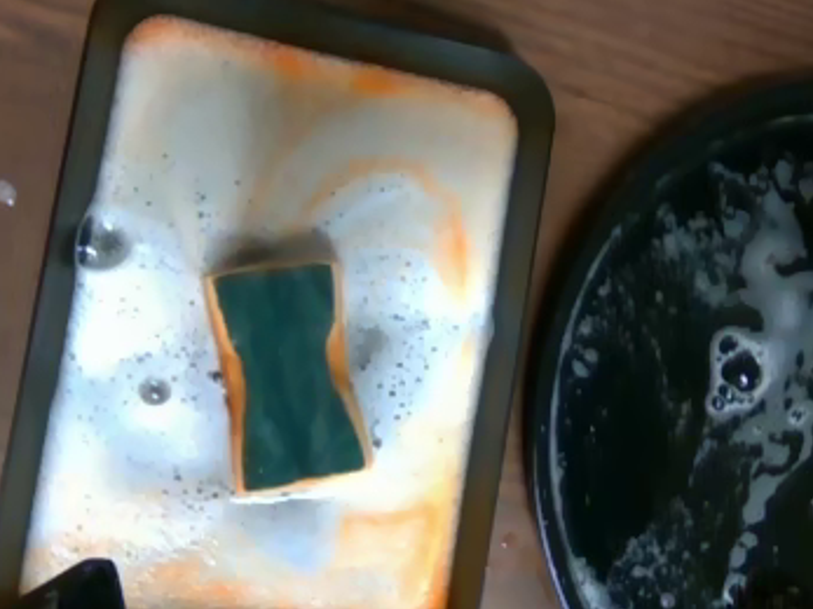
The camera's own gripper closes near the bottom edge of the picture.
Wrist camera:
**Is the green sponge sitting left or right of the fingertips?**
left

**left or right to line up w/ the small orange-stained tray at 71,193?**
I'm going with left.

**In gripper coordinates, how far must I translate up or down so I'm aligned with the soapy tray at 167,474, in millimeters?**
It's 117 mm down in the gripper's frame.

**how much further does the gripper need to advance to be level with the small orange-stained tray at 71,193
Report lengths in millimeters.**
228 mm from the fingertips.

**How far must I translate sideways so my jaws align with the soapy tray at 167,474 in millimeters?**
107 mm to the left, more or less.

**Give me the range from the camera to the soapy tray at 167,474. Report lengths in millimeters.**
Looks like 313 mm.

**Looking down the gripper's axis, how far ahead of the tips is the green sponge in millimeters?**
Roughly 195 mm ahead of the tips.

